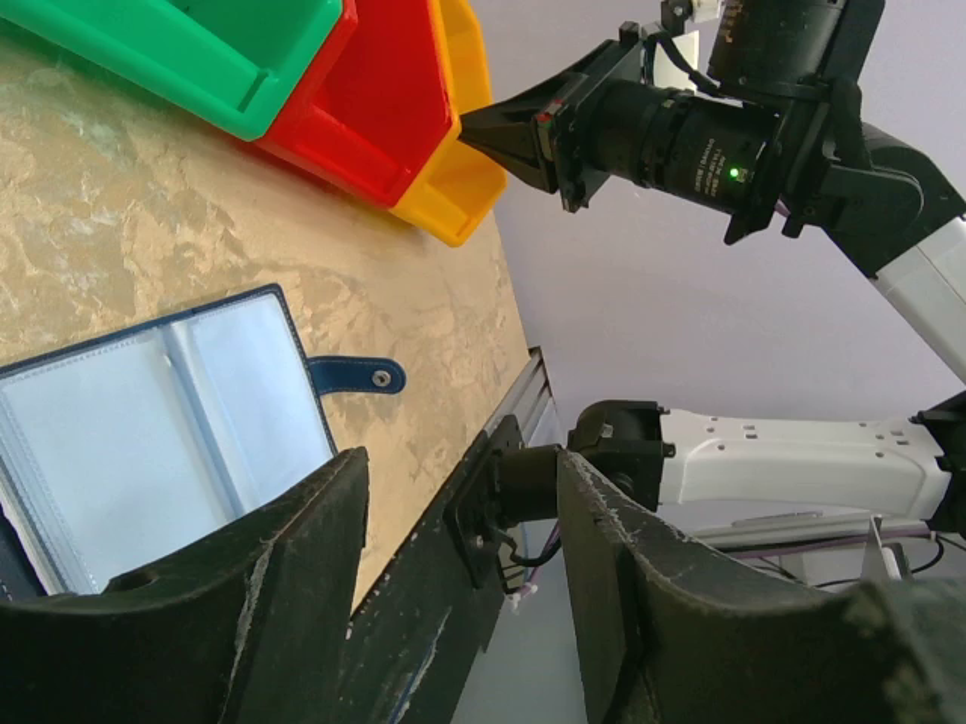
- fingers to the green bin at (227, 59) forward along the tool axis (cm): 15
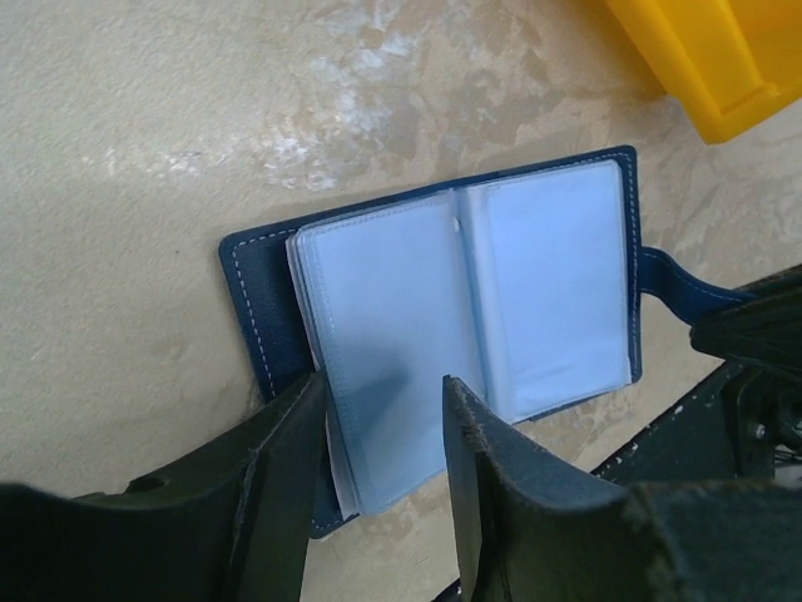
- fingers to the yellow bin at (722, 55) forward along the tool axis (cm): 12
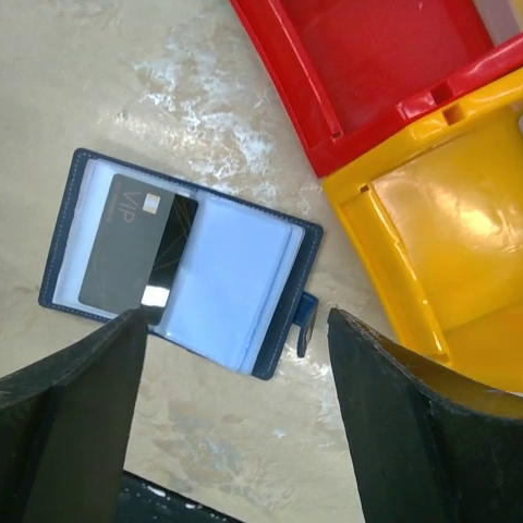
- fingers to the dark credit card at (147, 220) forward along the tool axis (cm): 11
